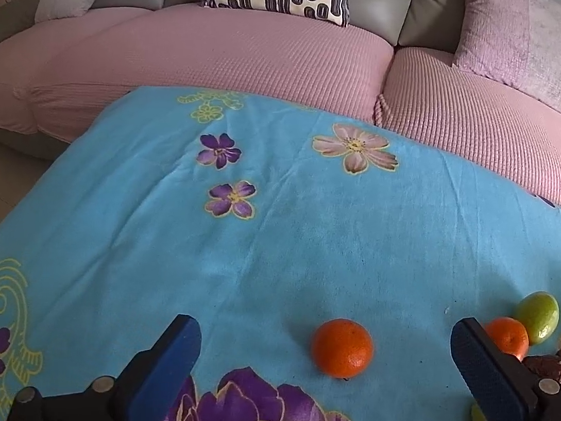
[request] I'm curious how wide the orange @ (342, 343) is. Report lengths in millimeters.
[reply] The estimated width of the orange @ (342, 343) is 35 mm.
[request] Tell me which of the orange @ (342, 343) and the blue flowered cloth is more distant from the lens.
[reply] In this photo, of the orange @ (342, 343) and the blue flowered cloth, the more distant one is the blue flowered cloth.
